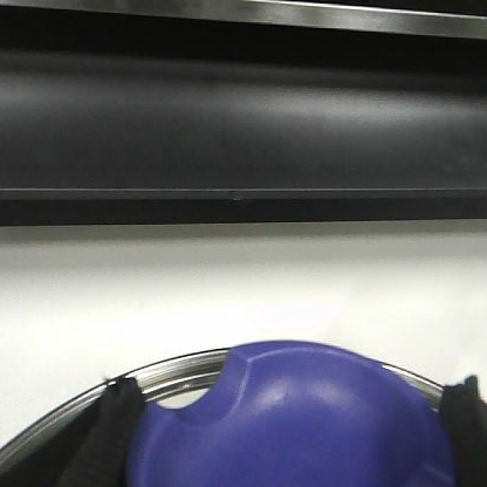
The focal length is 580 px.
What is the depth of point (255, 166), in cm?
36.9
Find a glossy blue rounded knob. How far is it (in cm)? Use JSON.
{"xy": [310, 457], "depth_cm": 10.8}
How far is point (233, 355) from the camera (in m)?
0.119
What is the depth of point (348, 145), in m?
0.390
